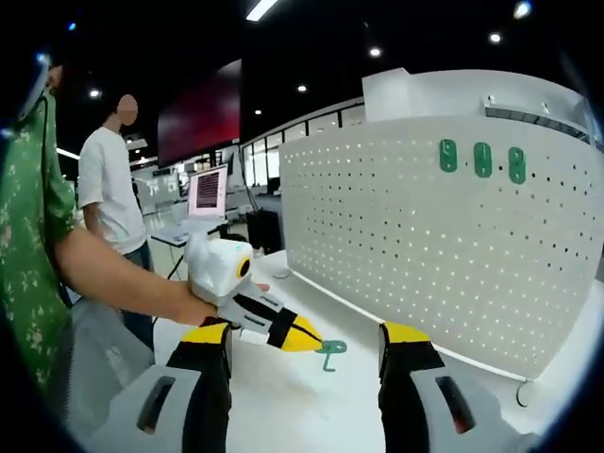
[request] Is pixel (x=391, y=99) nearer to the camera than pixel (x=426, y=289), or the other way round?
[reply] pixel (x=426, y=289)
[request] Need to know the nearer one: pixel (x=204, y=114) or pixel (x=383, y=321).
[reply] pixel (x=383, y=321)
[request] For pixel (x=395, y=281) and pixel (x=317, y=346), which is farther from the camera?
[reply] pixel (x=395, y=281)
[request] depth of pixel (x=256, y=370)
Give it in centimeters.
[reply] 26.5 cm
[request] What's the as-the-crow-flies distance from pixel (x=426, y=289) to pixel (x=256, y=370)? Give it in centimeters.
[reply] 30.6 cm
